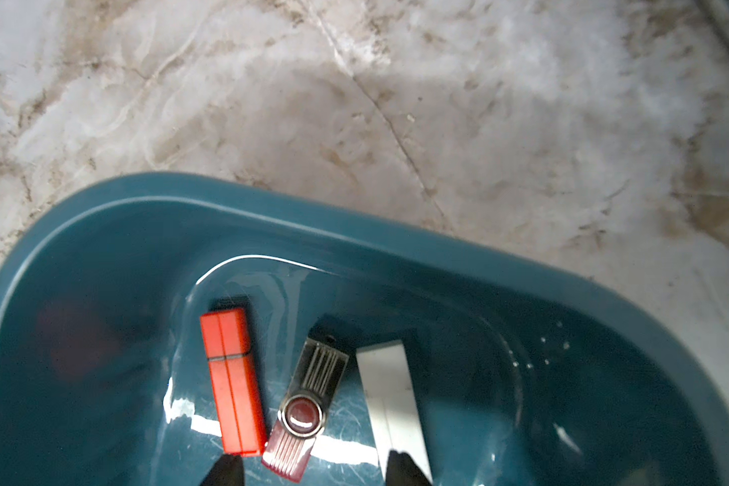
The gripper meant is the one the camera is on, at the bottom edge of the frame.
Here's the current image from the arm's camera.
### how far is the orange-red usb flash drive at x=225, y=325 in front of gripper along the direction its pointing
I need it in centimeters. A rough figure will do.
5

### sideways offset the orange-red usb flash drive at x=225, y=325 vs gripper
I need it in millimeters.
left by 36

